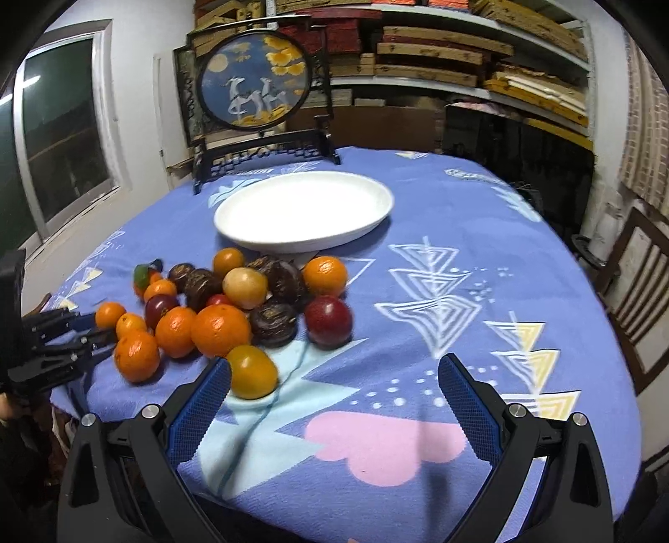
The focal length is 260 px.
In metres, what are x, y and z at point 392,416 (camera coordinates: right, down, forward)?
(0.035, 0.083, 0.144)

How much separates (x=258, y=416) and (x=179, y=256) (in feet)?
0.914

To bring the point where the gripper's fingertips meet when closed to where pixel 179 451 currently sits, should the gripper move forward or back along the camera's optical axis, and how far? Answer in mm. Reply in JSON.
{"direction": "back", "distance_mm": 72}

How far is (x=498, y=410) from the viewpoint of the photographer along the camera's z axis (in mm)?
66

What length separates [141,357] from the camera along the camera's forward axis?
0.491 feet

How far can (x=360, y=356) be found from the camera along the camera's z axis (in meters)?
0.178

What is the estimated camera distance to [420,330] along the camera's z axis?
0.643 ft

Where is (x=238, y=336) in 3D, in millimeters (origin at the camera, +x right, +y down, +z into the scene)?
(-70, 37, 173)

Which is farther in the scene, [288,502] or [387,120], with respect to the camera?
[387,120]

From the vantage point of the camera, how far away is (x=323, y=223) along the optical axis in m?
0.358

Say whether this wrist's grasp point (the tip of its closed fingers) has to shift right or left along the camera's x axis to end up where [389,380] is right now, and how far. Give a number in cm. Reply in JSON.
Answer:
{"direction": "right", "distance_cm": 3.6}

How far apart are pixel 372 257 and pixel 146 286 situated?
26.4cm

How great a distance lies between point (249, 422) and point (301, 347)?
7.6cm

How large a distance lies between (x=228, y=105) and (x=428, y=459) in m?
0.763

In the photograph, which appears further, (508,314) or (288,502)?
(508,314)

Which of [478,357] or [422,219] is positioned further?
[422,219]

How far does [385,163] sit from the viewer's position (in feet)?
2.069

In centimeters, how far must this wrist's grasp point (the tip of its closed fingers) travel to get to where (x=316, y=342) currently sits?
7.8

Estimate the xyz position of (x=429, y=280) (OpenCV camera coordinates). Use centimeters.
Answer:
(9.6, -0.4, 25.6)

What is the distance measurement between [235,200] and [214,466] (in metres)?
0.380

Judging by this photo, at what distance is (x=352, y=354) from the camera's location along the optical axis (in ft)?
0.587

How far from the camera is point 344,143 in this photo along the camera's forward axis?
4.125 ft

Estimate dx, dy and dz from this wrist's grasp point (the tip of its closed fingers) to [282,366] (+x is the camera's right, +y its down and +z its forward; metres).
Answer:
(-0.043, 0.026, 0.057)

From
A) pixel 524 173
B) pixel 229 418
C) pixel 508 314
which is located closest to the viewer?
pixel 229 418

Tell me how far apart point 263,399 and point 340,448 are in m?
0.060

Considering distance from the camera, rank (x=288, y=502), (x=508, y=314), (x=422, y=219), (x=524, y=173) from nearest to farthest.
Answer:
(x=288, y=502)
(x=508, y=314)
(x=422, y=219)
(x=524, y=173)

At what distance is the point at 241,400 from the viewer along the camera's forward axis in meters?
0.152
